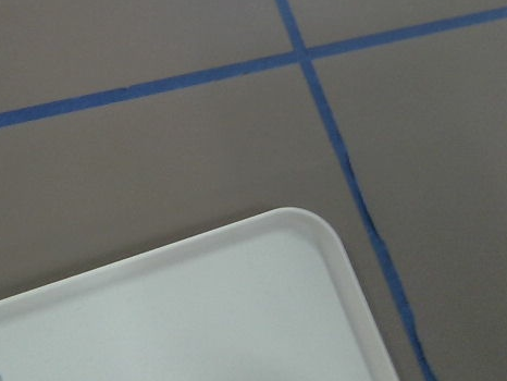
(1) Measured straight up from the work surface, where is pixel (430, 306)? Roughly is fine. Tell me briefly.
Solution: It's 0 inches up.
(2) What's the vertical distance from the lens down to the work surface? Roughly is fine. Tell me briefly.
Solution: The camera is at 13 inches.
